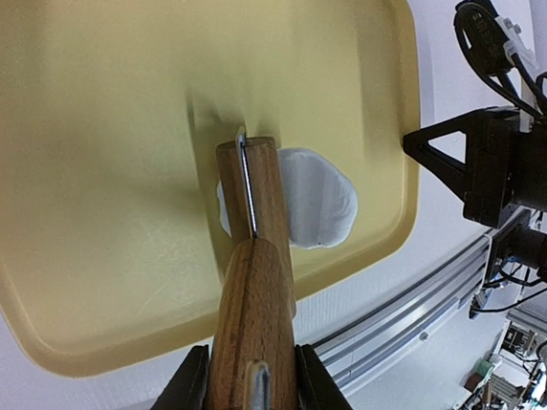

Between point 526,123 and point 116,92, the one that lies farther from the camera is point 526,123.
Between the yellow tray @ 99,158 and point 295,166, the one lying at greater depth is point 295,166.
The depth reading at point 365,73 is 21.0 centimetres.
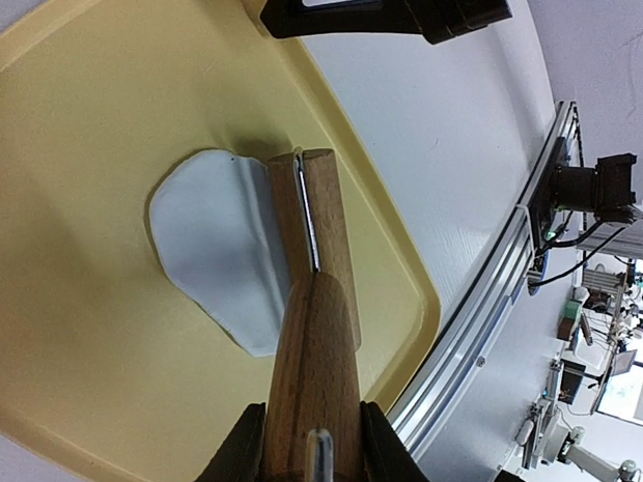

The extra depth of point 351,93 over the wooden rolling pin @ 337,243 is 4.3 centimetres.
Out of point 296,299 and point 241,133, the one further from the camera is point 241,133.
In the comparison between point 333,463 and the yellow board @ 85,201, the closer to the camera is point 333,463.
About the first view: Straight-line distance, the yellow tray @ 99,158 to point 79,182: 1.6 centimetres.
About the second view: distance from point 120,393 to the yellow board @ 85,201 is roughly 8.6 centimetres
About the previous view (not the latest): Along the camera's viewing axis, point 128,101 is 14.1 centimetres out.
